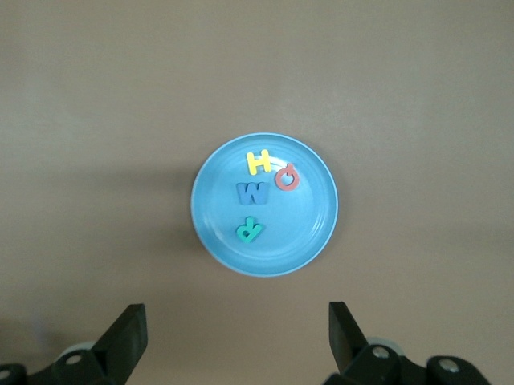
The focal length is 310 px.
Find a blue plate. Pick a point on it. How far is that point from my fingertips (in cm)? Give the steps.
Where the fingertips would meet: at (238, 306), depth ≈ 16.4 cm
Blue plate: at (265, 194), depth ≈ 43.6 cm
Forward = object depth - fingertip depth = 43.6 - 16.4 = 27.2 cm
Right of the fingertips ≈ 2.0 cm
Down from the fingertips ≈ -5.9 cm
Total distance = √(forward² + right² + down²) = √(27.2² + 2.0² + (-5.9)²) = 27.9 cm
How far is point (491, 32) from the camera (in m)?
0.401
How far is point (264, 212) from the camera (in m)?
0.440
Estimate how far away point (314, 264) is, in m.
0.452
